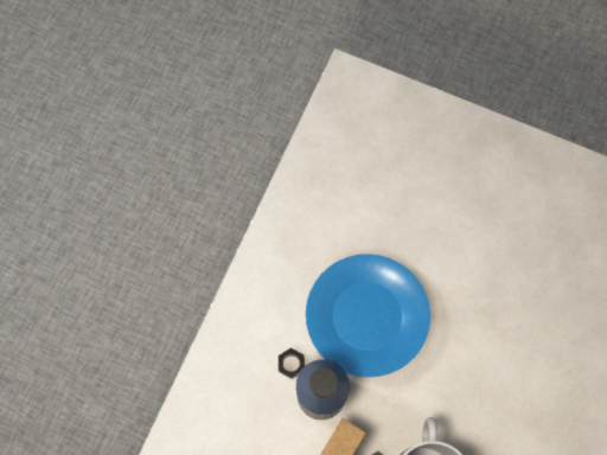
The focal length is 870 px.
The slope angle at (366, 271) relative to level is 22 degrees.
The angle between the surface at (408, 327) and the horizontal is 24 degrees.
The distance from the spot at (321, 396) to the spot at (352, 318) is 18 cm.
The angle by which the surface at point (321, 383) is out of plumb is 90 degrees.
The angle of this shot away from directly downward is 16 degrees.
